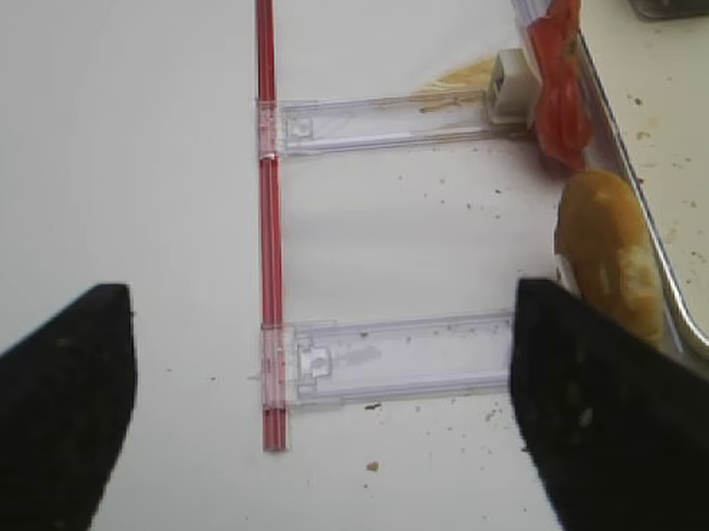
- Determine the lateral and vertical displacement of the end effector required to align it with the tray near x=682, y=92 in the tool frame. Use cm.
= 21.0 right and 3.8 down
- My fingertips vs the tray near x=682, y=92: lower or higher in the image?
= lower
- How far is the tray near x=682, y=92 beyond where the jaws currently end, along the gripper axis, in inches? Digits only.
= 11.4
